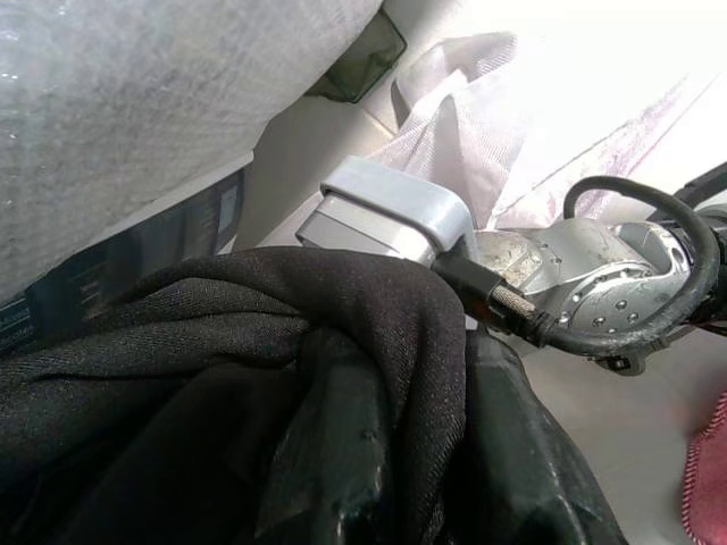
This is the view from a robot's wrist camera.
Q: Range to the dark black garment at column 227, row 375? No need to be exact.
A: 9 centimeters.
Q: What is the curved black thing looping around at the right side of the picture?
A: A black cable
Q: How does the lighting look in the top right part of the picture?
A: Very bright and overexposed
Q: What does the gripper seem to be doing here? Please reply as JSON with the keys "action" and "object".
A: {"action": "holding", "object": "black fabric"}
